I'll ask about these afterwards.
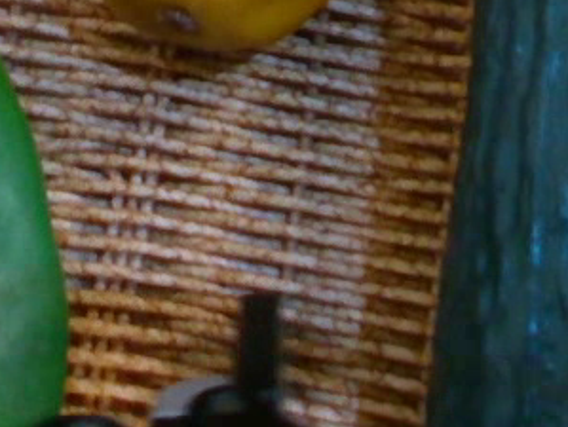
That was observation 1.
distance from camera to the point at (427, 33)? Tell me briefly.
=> It's roughly 8.6 inches from the lens.
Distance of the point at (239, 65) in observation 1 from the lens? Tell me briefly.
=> The camera is 8.5 inches from the point at (239, 65) in observation 1.
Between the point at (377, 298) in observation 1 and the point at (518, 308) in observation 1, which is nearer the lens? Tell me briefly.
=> The closer one is the point at (518, 308) in observation 1.
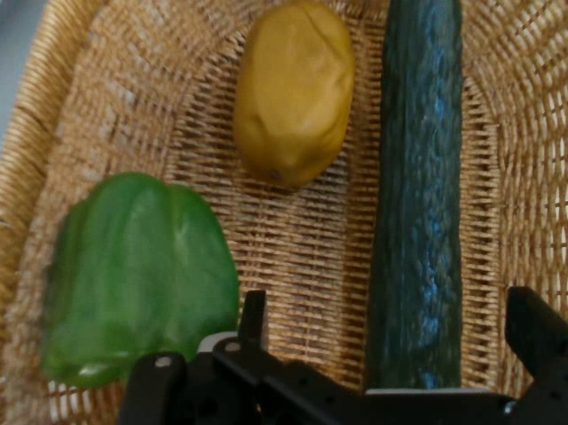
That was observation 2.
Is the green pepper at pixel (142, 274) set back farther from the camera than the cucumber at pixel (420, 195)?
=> No.
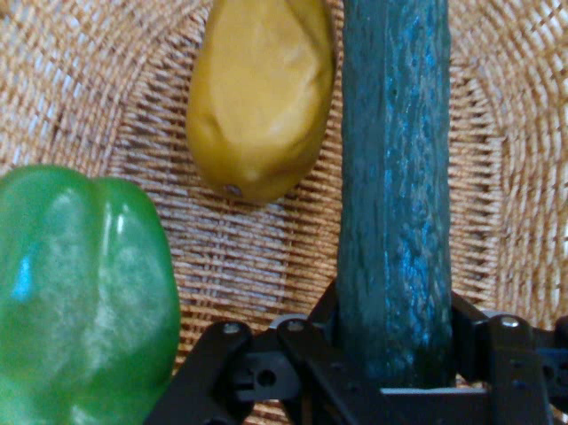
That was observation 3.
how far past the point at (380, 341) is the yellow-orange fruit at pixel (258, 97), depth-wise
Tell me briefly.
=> Roughly 1.5 inches.
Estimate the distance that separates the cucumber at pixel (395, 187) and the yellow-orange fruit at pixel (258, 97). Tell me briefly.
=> Roughly 2.4 inches in a straight line.
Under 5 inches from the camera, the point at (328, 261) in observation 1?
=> No.
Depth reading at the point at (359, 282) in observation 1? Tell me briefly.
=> I'd estimate 8.4 inches.
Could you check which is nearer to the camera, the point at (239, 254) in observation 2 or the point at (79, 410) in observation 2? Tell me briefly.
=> The point at (79, 410) in observation 2, it seems.
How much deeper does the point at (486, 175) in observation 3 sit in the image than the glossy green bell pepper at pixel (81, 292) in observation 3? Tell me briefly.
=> Looks like 3.4 inches.
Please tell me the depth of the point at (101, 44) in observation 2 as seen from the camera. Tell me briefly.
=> Close to 10.1 inches.
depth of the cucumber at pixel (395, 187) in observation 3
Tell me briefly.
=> I'd estimate 5.9 inches.
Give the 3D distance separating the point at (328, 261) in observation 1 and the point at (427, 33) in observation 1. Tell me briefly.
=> It's about 1.9 inches.
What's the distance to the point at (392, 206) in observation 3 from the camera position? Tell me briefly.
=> I'd say 5.8 inches.
